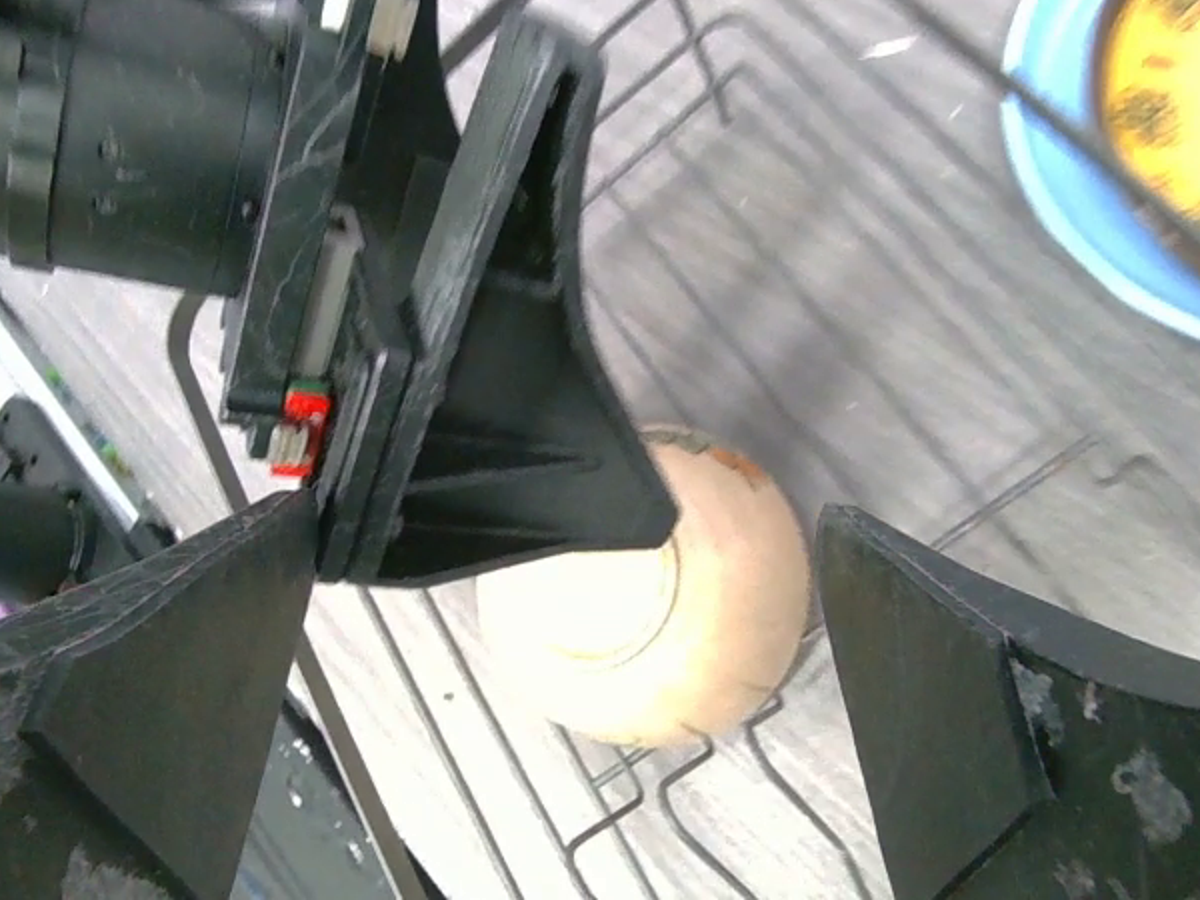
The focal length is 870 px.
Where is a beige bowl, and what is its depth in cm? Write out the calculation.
Position in the image: (641, 639)
Edges: (543, 710), (783, 496)
Size in pixels = sqrt((783 - 543)**2 + (710 - 496)**2) = 322 px
Actual size ~ 10.4 cm
Depth = focal length * actual size / size in pixels = 870 * 10.4 / 322 = 28.1 cm
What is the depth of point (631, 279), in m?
0.368
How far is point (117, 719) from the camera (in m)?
0.087
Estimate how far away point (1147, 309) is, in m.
0.264
